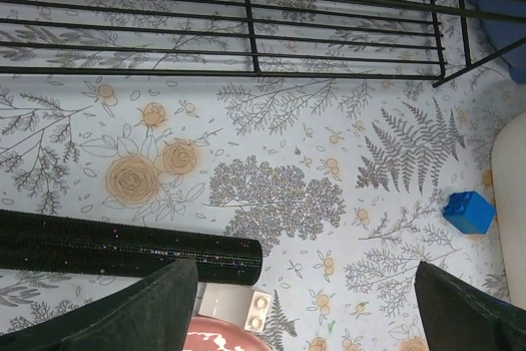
### Is the plate at (218, 349) on the gripper's right or left side?
Left.

### Which way, and how far, should the hand shift sideways to be centered on the blue block?
16.7 centimetres to the right.

### how far forward must the claw go to be level with the plate at (218, 349)
~4.6 centimetres.

